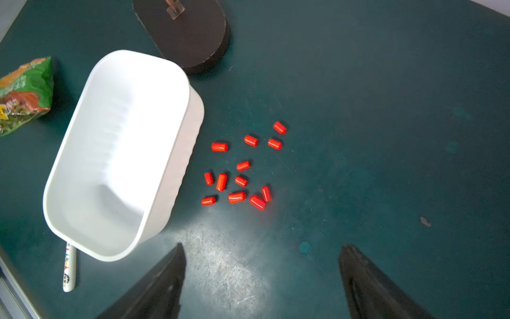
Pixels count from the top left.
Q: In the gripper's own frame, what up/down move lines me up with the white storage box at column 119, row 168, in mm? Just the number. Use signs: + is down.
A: 69
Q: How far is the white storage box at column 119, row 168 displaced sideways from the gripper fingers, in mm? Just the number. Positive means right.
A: -243
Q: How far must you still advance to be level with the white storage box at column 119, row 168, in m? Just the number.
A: 0.204
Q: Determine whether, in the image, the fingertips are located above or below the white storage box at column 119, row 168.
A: below
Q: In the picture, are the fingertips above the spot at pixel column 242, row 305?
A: yes
